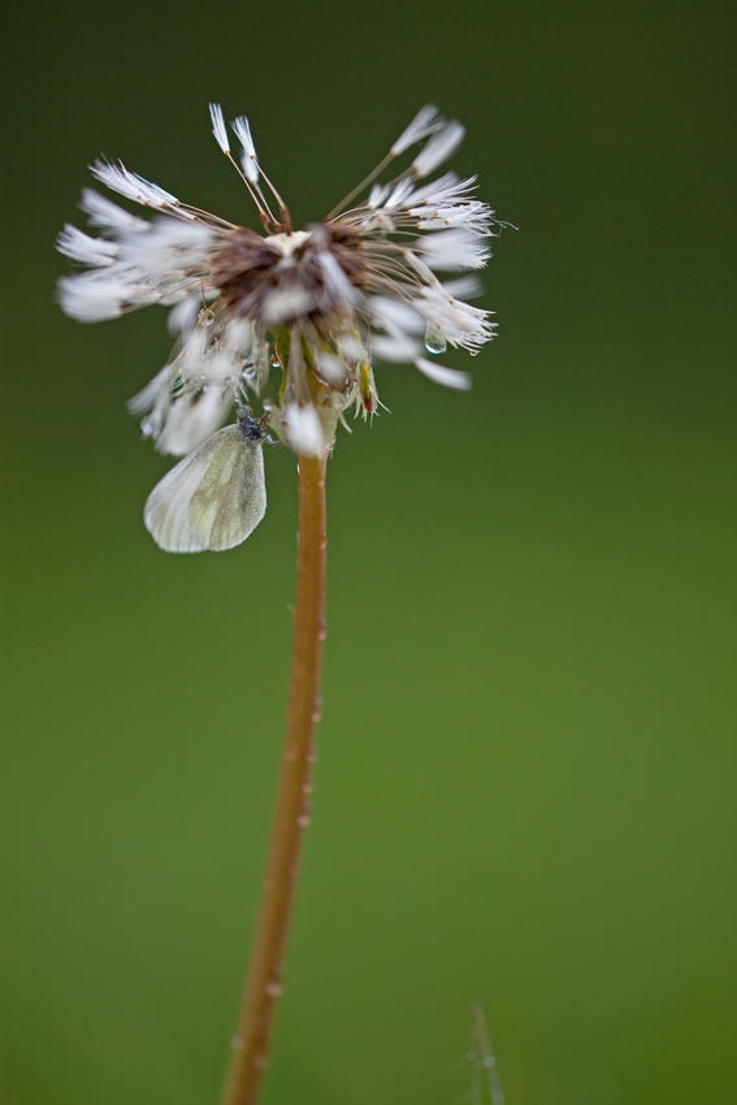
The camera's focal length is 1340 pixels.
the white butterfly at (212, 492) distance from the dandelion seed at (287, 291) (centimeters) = 3.5
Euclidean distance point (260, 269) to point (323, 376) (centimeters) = 1.4
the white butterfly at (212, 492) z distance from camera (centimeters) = 16.8
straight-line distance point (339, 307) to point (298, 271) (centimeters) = 0.6
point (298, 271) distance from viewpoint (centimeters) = 14.4
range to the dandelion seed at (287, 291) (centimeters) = 14.2
